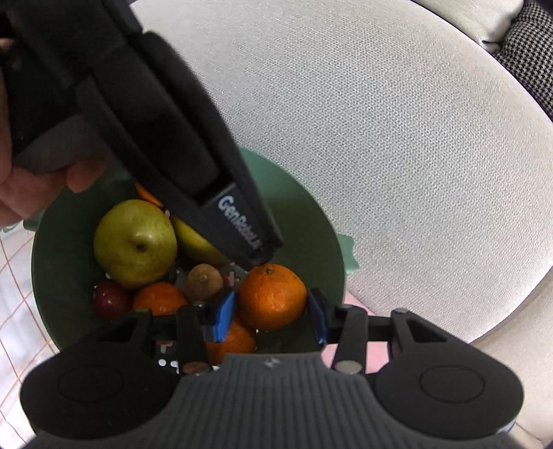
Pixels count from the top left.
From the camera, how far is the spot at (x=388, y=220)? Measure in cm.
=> 21.4 centimetres.
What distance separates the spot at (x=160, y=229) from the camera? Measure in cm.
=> 15.5 centimetres.
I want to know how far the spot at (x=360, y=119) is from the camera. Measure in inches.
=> 7.5 inches.
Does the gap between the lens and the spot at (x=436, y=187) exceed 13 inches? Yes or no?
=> No.
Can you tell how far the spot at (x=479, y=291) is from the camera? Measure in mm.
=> 195 millimetres.
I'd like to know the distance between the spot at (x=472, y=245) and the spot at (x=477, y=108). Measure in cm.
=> 12.2 centimetres.
